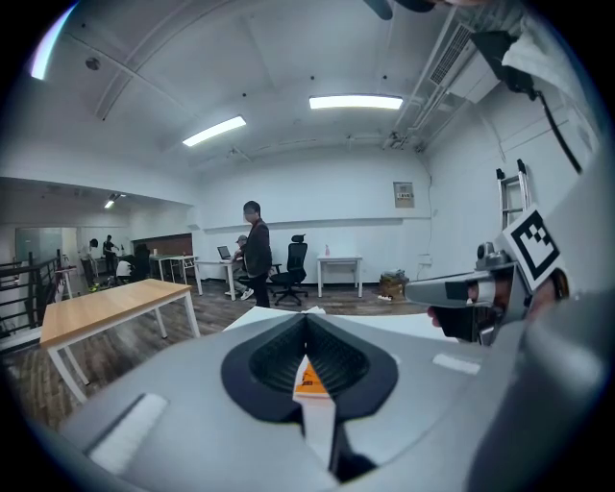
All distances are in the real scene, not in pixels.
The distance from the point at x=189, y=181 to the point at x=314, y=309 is 3.8m.
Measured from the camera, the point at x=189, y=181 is 2.7m away.
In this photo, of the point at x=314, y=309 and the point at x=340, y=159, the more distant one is the point at x=340, y=159.
